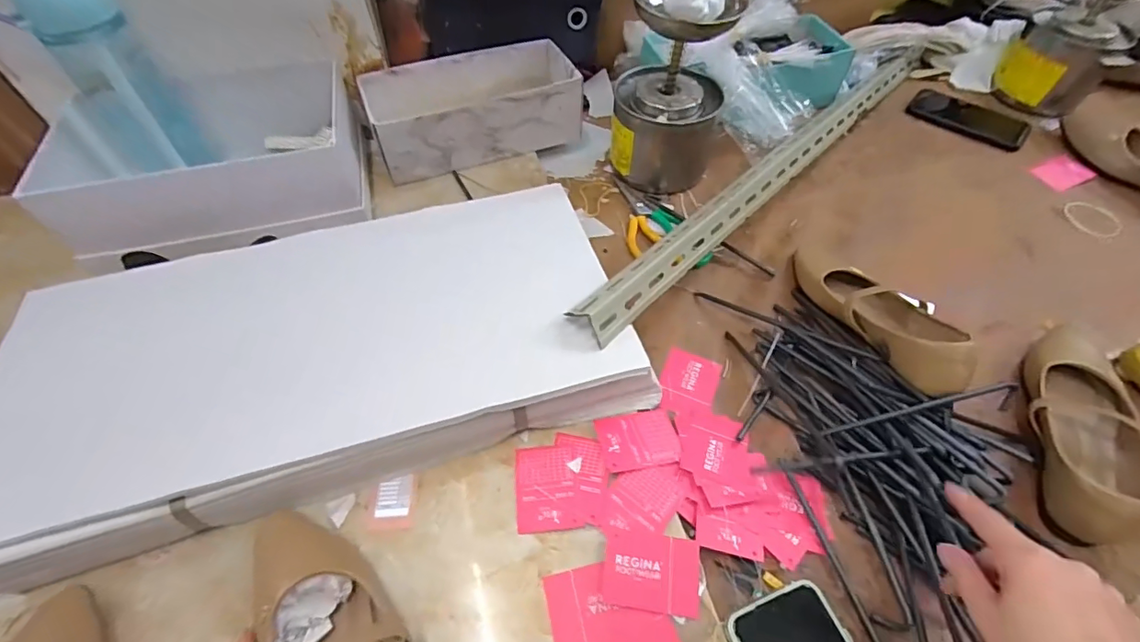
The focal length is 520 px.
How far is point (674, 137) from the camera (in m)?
0.645
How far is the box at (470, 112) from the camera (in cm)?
72.2
